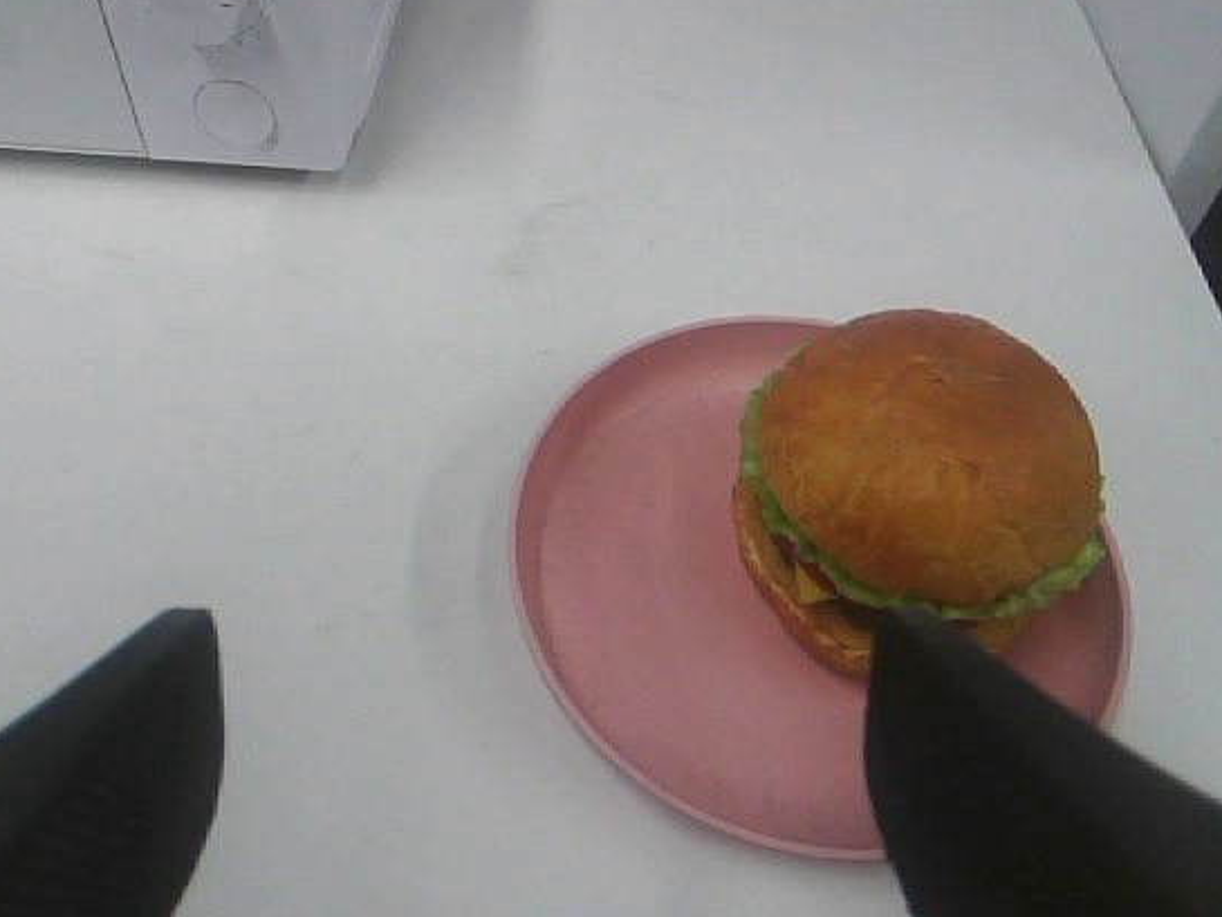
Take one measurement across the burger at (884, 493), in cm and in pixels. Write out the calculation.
Real size ≈ 11.5 cm
Edge pixels: (737, 523), (1098, 451)
Size in the image = √((1098 - 737)² + (523 - 451)²) = 368 px
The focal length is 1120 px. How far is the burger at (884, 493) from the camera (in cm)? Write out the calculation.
Depth = focal length × real size / size in the image = 1120 × 11.5 / 368 = 35.0 cm
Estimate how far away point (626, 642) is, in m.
0.39
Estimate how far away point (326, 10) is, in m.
0.47
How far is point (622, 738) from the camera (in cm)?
36.3
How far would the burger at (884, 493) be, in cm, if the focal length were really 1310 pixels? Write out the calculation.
Depth = focal length × real size / size in the image = 1310 × 11.5 / 368 = 40.9 cm
